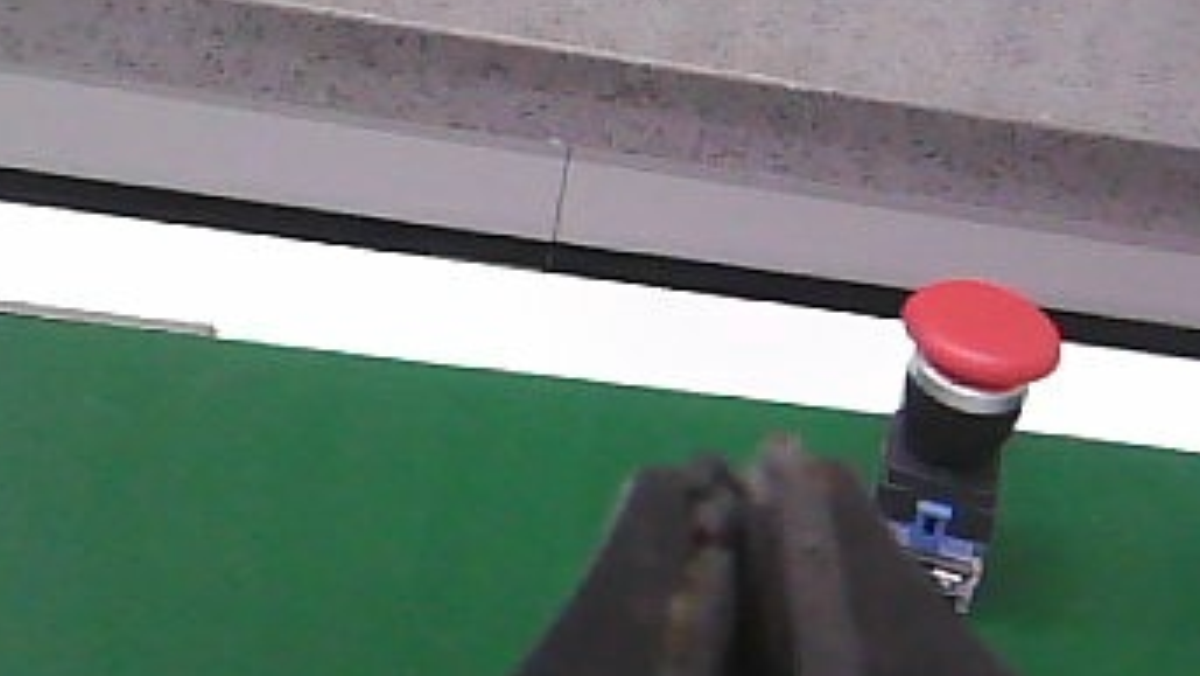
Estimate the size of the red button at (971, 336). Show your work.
True span ≈ 3.2 cm
Opposite edges: (914, 336), (1058, 336)
Span in pixels = 1058 - 914 = 144 px
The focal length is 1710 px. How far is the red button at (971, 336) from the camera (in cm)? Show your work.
Depth = focal length * true span / span in pixels = 1710 * 3.2 / 144 = 38.0 cm
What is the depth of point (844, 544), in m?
0.103
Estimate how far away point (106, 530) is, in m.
0.401
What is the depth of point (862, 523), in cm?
10.7
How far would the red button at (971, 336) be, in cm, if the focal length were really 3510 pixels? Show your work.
Depth = focal length * true span / span in pixels = 3510 * 3.2 / 144 = 78.0 cm
